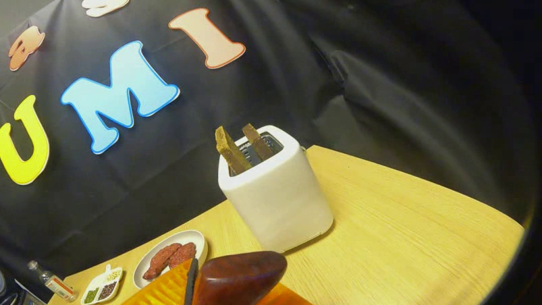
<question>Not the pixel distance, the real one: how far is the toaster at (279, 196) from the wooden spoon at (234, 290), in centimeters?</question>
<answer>21.3</answer>
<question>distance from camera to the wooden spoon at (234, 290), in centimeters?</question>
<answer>5.8</answer>
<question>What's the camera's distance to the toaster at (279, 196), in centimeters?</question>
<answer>27.0</answer>
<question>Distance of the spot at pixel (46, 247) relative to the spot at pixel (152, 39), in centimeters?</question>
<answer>101.4</answer>
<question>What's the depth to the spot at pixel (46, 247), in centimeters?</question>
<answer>40.2</answer>
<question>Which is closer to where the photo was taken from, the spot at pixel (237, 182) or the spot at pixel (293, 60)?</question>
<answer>spot at pixel (237, 182)</answer>
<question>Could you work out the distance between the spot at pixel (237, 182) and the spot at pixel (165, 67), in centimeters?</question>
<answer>58.0</answer>
